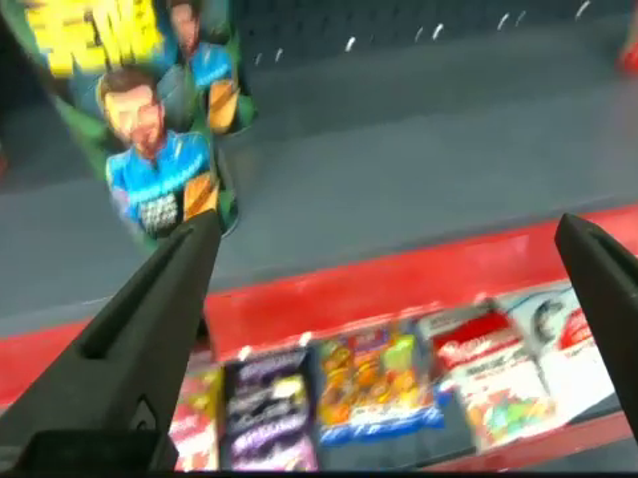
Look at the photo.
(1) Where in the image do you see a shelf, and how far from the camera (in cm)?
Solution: (467,146), 32.4 cm
